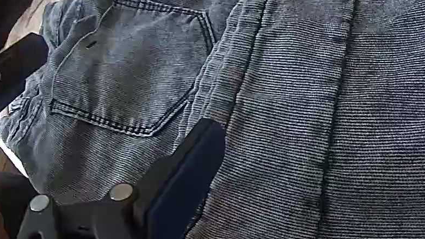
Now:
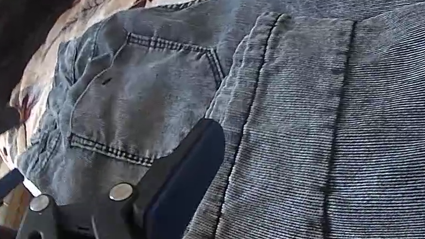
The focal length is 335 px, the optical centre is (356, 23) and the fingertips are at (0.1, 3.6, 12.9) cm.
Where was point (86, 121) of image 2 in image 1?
[68, 87]
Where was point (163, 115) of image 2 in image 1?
[150, 81]
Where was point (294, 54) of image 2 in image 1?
[293, 19]
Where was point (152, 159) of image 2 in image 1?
[136, 128]
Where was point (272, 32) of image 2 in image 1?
out of view
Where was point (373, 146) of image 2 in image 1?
[377, 121]
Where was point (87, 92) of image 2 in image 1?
[71, 56]
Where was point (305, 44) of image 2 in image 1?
[305, 10]
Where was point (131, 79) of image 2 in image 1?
[117, 42]
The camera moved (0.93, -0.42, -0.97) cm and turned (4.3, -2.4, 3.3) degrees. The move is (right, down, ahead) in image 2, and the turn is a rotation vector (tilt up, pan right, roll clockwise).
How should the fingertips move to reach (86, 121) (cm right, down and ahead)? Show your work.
In image 1: (68, 87)
Lens distortion: too large to triangulate
Depth ≈ 17.3 cm
Right of the camera ≈ -19.2 cm
Down from the camera ≈ 6.9 cm
From the fingertips = (right, down, depth) − fingertips = (-19.2, 6.9, 17.3) − (0.1, 3.6, 12.9) = (-19.3, 3.3, 4.4) cm
Between the fingers? no
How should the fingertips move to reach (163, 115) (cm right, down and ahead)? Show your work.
In image 1: (150, 81)
Lens distortion: too large to triangulate
Depth ≈ 19.4 cm
Right of the camera ≈ -13.0 cm
Down from the camera ≈ 6.2 cm
From the fingertips = (right, down, depth) − fingertips = (-13.0, 6.2, 19.4) − (0.1, 3.6, 12.9) = (-13.1, 2.6, 6.5) cm
Between the fingers? no
